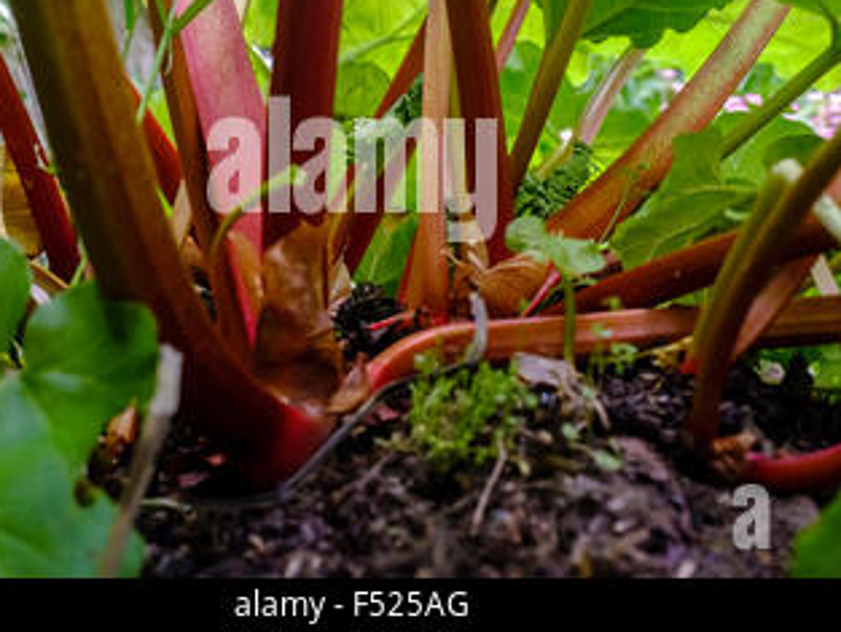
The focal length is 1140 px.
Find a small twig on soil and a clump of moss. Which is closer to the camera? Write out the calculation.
Small twig on soil: pixel (143, 458), depth ≈ 32.0 cm
Clump of moss: pixel (466, 412), depth ≈ 39.3 cm
Comparison: 32.0 < 39.3
Closer to the camera: small twig on soil
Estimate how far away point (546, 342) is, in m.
0.44
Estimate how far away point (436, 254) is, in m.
0.50
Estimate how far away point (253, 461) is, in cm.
39.3
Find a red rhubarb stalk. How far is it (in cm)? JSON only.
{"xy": [627, 329], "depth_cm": 45.0}
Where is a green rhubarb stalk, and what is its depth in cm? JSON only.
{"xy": [557, 57], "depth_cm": 57.0}
